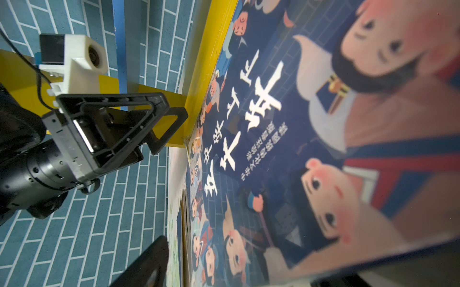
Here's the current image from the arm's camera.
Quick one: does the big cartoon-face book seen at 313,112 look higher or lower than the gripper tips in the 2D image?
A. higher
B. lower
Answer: A
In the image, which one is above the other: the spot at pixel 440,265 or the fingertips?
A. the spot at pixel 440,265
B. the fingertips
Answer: B
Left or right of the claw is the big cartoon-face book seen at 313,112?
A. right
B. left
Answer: A
